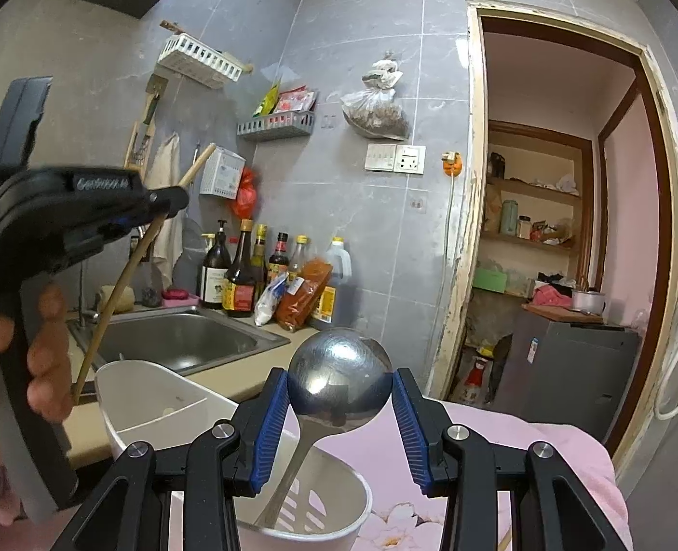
- The spot at pixel (485,399) — depth? (in mm)
- 1485 mm.
- Tell me the distance from the viewpoint to the spot at pixel (158,242). (in mm)
- 699 mm.
- Assess if the spot at pixel (366,533) is at a larger distance from the camera than the spot at pixel (221,269).
- Nope.
- what depth is the spot at pixel (535,351) at
(in mm)
- 957 mm.
- how much deeper in the frame is the spot at pixel (244,214) than the spot at pixel (555,468)
(in mm)
- 905 mm.
